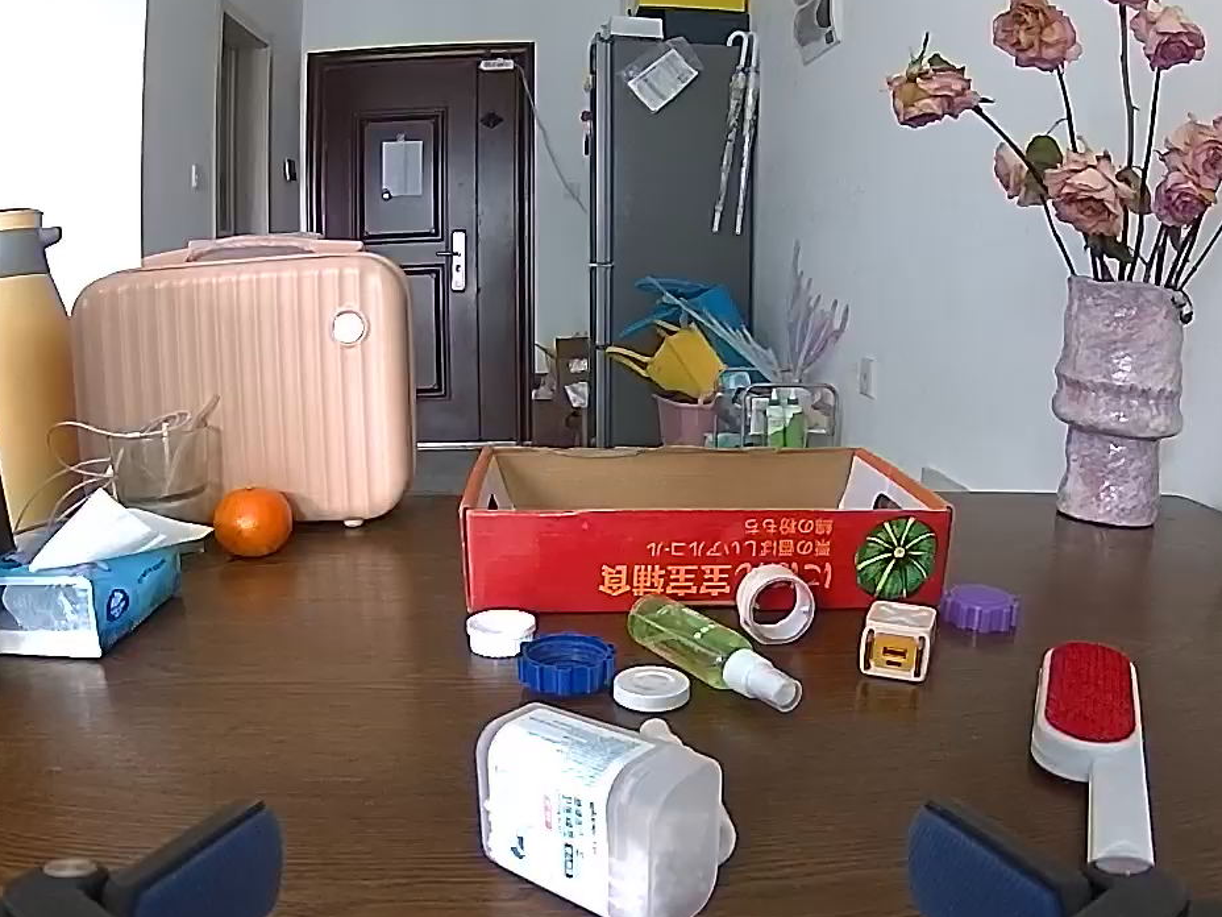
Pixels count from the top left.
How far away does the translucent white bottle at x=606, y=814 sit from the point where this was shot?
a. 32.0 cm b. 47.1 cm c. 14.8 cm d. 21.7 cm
a
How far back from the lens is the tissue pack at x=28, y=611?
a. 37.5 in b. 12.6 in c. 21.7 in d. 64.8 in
c
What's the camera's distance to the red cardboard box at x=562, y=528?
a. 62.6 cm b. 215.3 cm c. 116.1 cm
a
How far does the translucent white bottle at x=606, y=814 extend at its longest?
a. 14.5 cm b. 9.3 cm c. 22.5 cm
b
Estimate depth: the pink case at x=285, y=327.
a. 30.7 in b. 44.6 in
a
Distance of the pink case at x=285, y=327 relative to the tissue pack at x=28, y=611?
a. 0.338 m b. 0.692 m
a
